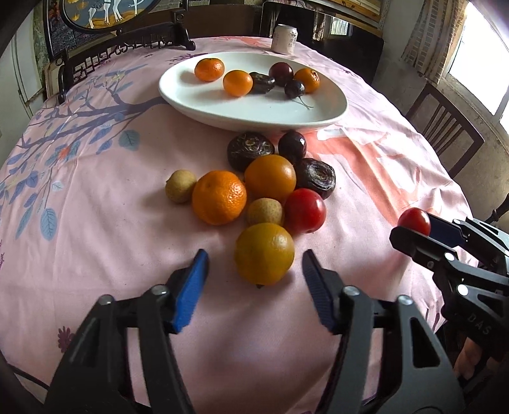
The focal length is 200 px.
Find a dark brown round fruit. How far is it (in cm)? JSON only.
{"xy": [246, 147], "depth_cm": 15.8}
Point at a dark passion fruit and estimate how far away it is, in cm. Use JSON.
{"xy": [264, 84], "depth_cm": 22.8}
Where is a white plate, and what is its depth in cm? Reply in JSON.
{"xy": [205, 102], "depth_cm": 21.4}
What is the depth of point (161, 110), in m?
0.207
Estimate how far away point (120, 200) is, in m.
0.136
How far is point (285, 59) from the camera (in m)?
0.288
